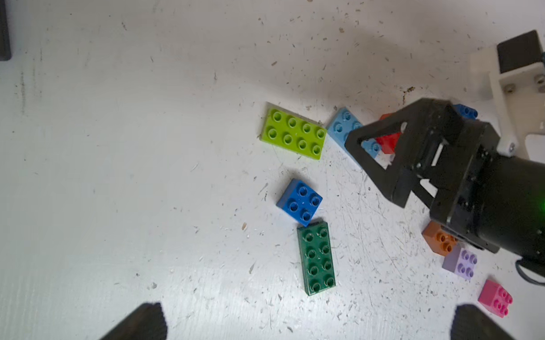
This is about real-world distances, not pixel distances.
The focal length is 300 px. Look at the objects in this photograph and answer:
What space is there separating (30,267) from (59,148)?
0.084 meters

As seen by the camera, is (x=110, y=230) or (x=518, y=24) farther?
(x=518, y=24)

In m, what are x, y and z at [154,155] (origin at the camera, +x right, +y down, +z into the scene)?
(-0.098, -0.012, 0.267)

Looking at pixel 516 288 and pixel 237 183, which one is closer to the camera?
pixel 237 183

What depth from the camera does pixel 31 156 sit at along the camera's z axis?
244mm

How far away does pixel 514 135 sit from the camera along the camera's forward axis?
0.634ft

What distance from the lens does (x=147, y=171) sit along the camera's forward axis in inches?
10.48

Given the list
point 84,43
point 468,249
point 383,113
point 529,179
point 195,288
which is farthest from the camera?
point 468,249

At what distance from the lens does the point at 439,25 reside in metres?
0.354

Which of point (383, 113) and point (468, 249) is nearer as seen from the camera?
point (383, 113)

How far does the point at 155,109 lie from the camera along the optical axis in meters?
0.266

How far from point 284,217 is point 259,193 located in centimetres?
3.5

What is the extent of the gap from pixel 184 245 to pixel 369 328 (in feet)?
0.728

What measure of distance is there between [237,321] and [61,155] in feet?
0.646

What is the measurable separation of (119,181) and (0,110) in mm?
89

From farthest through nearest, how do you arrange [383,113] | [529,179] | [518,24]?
[518,24], [383,113], [529,179]

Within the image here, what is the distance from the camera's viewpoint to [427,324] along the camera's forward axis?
14.23 inches

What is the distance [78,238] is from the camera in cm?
25.4

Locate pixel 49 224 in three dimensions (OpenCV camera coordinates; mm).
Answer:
(-164, 37, 249)

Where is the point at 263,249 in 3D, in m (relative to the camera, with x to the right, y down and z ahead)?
(-0.006, 0.071, 0.298)

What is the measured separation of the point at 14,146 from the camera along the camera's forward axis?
0.241 metres

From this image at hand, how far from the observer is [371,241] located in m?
0.334

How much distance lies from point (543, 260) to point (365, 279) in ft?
0.637
